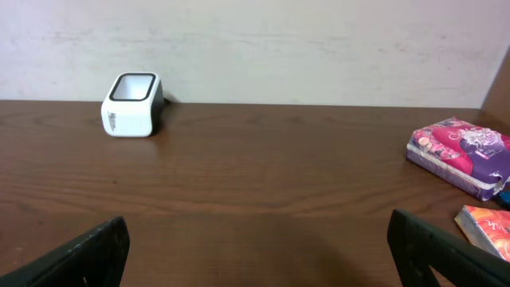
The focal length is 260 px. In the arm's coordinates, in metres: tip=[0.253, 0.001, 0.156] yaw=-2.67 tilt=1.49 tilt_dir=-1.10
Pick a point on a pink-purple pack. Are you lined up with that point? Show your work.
Pink-purple pack: at (459, 150)
Going straight down, the gripper lands: below the picture
Error right in the picture ≈ 0.288 m
Error up in the picture ≈ 0.241 m
Picture right, in the arm's axes = (cos(yaw), sin(yaw)) = (cos(-2.67), sin(-2.67)) = (-0.891, -0.454)
Picture up, in the arm's axes = (-sin(yaw), cos(yaw)) = (0.454, -0.891)
Move = error right × picture right + error up × picture up = 0.288 × (-0.891, -0.454) + 0.241 × (0.454, -0.891) = (-0.147, -0.345) m
New position = tip + move = (0.253, 0.001) + (-0.147, -0.345) = (0.106, -0.344) m
Length of the move = √((-0.147)² + (-0.345)²) = 0.375 m
Lined up (within 0.02 m)? 0.375 ≥ 0.02, so no
